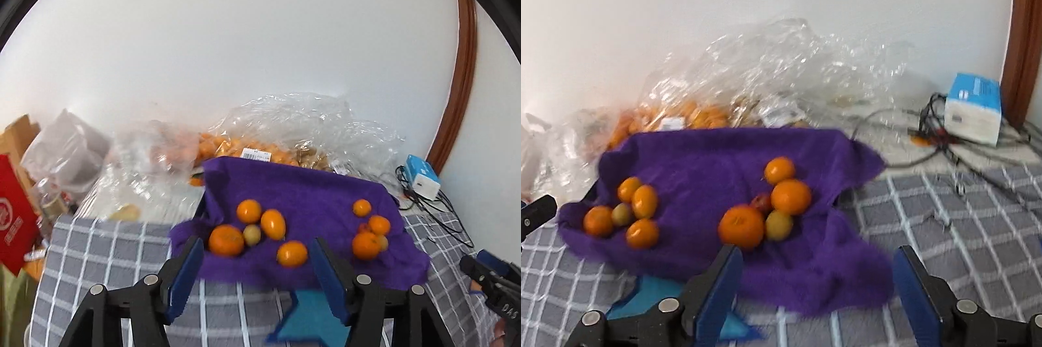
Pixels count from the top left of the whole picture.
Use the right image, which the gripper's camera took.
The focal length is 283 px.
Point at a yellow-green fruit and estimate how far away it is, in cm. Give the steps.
Pixel: (778, 225)
Endpoints: (771, 240), (784, 213)
Size in pixels = sqrt((784 - 771)**2 + (240 - 213)**2) = 30 px
Physical size ~ 2.8 cm
Depth = focal length * physical size / size in pixels = 283 * 2.8 / 30 = 26.4 cm
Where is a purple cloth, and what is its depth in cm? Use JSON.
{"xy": [730, 159], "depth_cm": 36.7}
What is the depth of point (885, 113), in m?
0.417
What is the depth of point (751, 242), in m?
0.246
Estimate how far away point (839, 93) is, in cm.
42.4
